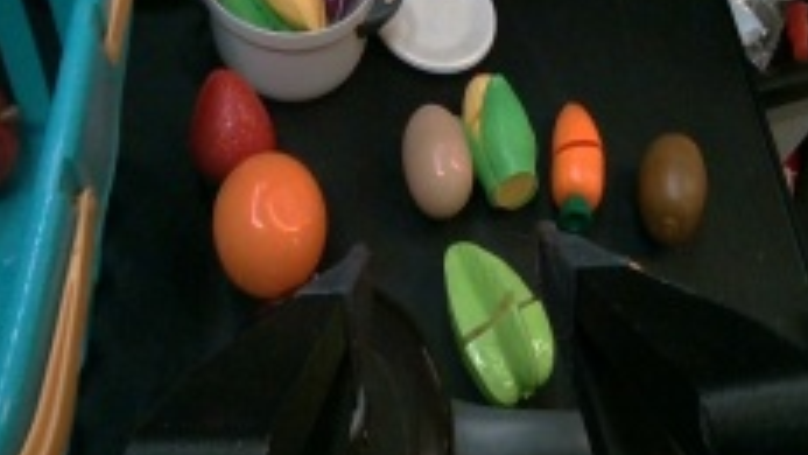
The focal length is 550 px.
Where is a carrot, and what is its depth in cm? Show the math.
Pixel: (578, 159)
Endpoints: (550, 159), (603, 159)
Size in pixels = 603 - 550 = 53 px
Real size: about 3.5 cm
Distance = focal length * real size / size in pixels = 550 * 3.5 / 53 = 36.3 cm
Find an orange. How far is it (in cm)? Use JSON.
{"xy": [267, 222], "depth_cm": 28.4}
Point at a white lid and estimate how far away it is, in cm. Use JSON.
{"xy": [435, 19], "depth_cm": 43.6}
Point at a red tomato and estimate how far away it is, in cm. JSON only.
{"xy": [225, 120], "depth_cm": 31.6}
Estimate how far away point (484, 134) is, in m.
0.355
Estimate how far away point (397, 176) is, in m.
0.369
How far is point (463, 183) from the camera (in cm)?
33.2
